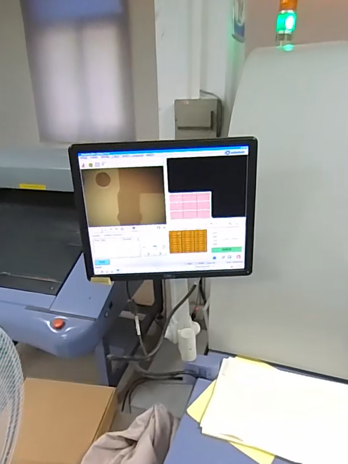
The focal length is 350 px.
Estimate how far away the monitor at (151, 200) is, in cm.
74.1
